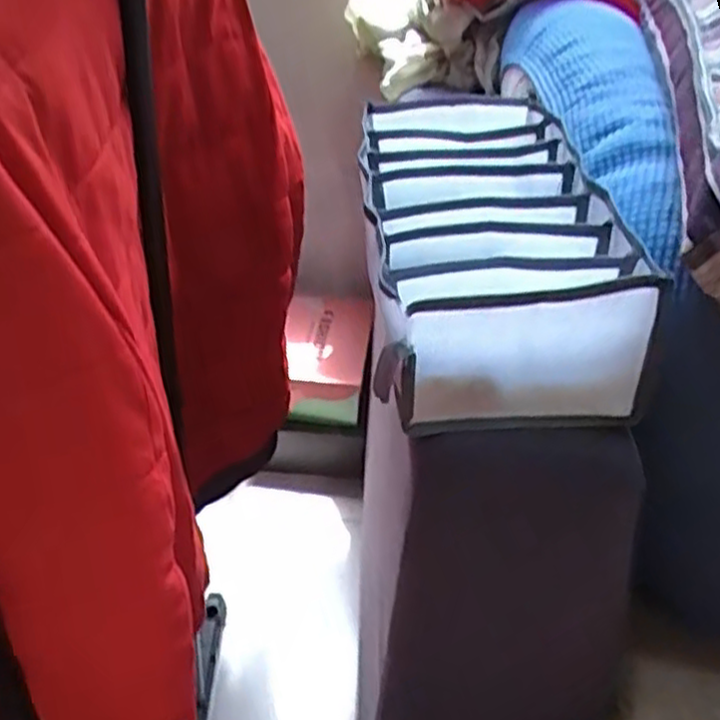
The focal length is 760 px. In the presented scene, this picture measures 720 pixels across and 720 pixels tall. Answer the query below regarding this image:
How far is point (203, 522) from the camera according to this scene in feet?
4.501

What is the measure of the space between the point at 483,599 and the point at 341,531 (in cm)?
76.9

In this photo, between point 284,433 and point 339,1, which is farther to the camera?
point 284,433

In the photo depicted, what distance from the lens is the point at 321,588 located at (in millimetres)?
1353

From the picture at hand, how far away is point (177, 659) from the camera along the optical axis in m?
0.527

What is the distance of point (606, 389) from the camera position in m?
0.528

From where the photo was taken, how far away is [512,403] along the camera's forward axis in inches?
21.13

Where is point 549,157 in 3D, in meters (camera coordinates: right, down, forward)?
(0.173, -0.185, 0.696)

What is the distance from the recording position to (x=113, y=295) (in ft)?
1.490

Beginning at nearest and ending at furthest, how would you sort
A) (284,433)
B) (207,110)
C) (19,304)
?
(19,304), (207,110), (284,433)

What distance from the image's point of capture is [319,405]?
141.8 cm

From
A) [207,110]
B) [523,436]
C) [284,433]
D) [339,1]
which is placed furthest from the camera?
[284,433]

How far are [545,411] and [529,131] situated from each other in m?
0.349

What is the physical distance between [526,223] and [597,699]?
0.454 meters

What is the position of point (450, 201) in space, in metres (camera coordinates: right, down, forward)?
(0.073, -0.127, 0.615)

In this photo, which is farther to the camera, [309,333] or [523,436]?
[309,333]

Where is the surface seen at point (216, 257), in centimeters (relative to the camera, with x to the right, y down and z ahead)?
(-14.1, -10.0, 75.1)

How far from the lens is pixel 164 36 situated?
59.6cm

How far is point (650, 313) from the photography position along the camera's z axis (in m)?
0.495

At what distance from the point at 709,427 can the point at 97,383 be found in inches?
18.80

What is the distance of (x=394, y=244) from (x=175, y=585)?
0.285m

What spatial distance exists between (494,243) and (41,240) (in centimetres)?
31.6

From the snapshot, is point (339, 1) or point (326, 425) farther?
point (326, 425)
